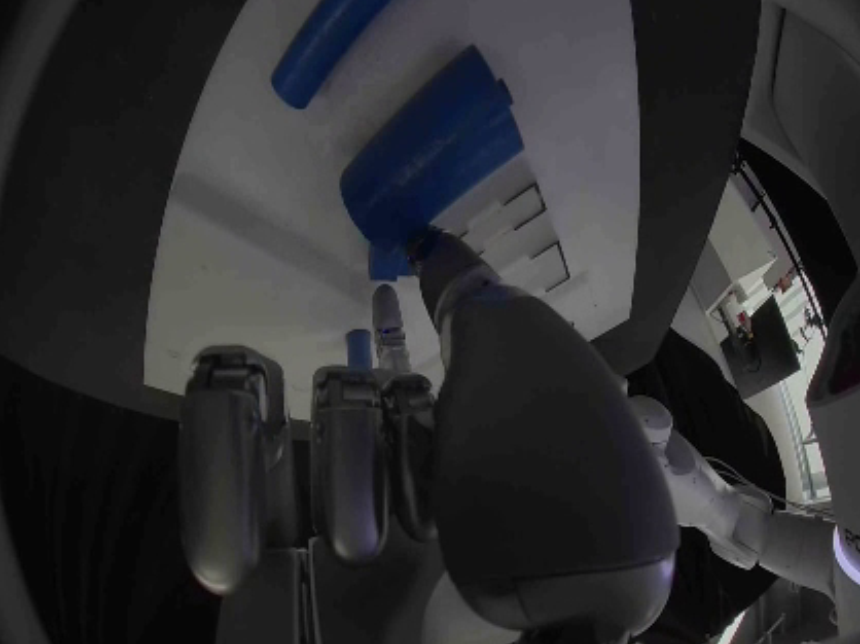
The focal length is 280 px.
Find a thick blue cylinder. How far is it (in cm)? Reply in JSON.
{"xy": [431, 157], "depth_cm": 8.0}
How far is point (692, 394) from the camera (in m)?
1.02
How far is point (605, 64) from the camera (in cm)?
8.5
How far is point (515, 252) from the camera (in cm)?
14.5
